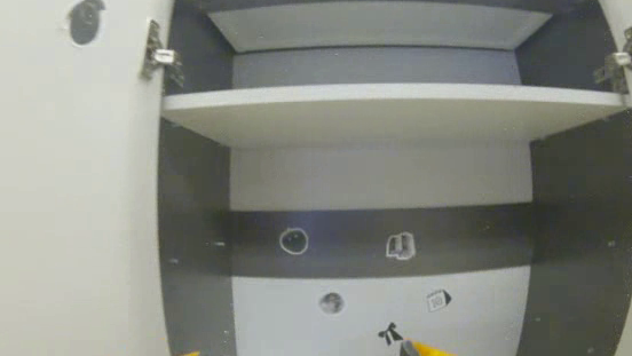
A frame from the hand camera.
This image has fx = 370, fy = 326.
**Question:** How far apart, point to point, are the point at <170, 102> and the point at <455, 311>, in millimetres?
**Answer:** 523 mm.

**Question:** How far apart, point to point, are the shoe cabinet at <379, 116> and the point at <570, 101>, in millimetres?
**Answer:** 217 mm.

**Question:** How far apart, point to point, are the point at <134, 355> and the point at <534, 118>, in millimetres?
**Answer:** 510 mm.

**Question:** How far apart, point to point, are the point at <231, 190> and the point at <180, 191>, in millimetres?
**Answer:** 168 mm.

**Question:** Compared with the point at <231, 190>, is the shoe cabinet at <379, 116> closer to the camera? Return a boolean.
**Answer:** True

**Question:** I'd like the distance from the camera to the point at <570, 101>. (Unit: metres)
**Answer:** 0.314 m.

